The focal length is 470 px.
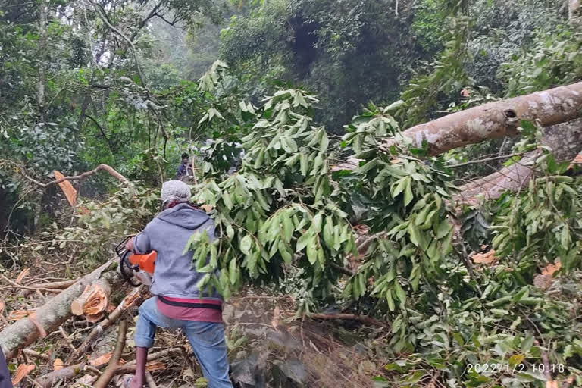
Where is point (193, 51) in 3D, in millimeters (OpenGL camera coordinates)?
(-4722, 6926, -22609)

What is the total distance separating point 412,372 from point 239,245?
1220 mm

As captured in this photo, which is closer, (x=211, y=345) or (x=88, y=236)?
(x=211, y=345)

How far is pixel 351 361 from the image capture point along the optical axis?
2.90 meters

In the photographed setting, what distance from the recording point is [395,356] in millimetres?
2877

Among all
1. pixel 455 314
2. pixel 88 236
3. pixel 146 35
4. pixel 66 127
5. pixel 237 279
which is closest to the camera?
pixel 237 279

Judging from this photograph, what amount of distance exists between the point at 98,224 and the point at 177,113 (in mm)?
2493

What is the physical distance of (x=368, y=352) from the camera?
9.71ft

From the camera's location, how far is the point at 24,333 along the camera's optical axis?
10.3ft

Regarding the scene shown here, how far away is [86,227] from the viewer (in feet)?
16.7

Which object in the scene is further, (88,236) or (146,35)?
(146,35)

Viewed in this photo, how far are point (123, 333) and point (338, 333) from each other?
1.44m

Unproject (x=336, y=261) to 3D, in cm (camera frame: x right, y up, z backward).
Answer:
(28, -42, -286)

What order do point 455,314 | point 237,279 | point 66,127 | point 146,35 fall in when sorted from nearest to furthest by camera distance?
point 237,279 → point 455,314 → point 66,127 → point 146,35

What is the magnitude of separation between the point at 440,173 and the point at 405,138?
1.00ft

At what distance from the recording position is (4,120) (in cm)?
611

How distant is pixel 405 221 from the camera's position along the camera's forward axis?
2445 millimetres

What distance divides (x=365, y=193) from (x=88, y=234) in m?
2.91

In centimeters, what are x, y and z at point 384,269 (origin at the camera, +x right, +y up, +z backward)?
(52, -42, -261)

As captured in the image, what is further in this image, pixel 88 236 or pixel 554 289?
pixel 88 236

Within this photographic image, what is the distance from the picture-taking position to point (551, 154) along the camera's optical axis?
104 inches

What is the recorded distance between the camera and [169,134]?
5871mm

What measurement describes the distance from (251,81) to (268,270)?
11674 millimetres
